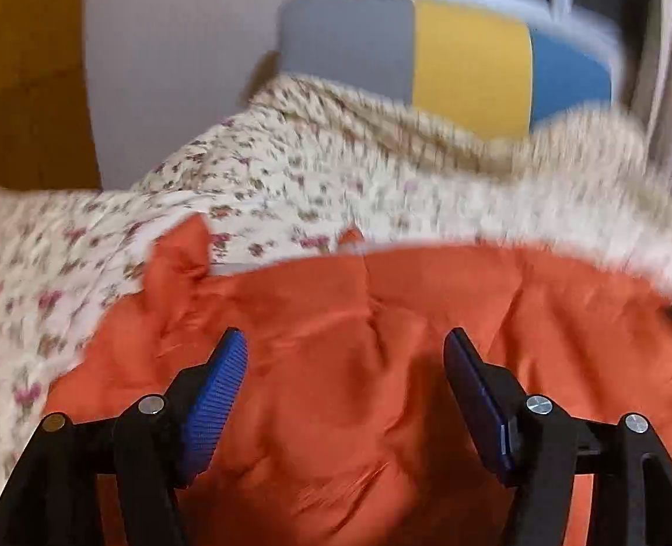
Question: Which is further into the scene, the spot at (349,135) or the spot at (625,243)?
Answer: The spot at (349,135) is farther.

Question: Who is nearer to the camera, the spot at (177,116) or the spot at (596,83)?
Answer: The spot at (596,83) is nearer.

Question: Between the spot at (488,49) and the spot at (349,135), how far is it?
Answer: 49 cm

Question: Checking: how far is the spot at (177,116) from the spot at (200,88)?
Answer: 16 cm

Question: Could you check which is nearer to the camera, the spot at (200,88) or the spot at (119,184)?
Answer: The spot at (200,88) is closer.

